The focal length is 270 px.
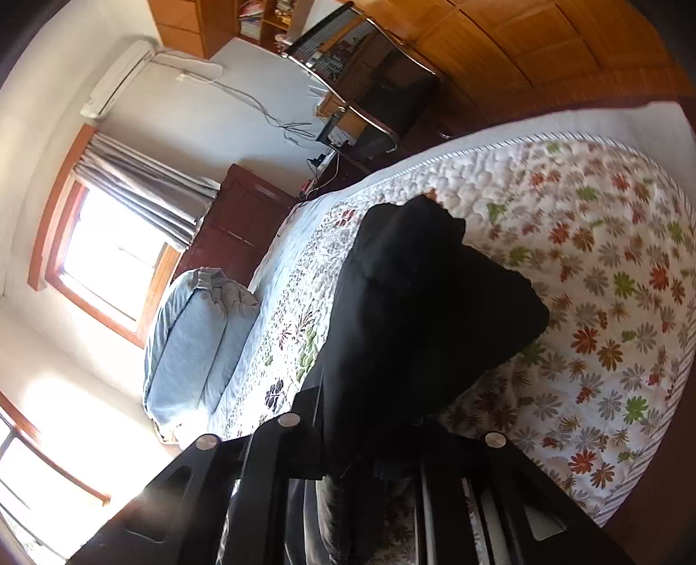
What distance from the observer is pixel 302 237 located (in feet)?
3.095

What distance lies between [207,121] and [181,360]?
6.419 feet

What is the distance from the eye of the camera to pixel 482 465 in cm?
5.7

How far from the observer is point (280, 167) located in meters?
2.001

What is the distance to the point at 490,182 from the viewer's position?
8.20 inches

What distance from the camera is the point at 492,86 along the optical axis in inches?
32.71

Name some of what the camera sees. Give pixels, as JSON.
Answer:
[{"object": "pants", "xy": [420, 315]}]

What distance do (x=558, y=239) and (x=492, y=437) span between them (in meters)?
0.128

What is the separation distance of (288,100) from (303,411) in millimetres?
2499

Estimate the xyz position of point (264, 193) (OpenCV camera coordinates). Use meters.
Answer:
(-0.624, -0.678, 1.896)

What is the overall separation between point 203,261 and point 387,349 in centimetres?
208.8

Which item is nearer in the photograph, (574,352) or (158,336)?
(574,352)

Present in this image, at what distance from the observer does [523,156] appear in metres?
0.182

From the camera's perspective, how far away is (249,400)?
1.957ft

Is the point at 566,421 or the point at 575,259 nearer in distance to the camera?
the point at 566,421

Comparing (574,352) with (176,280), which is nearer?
(574,352)

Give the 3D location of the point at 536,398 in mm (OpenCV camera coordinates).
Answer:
(93, 55, 100)

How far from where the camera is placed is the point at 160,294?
1868 mm
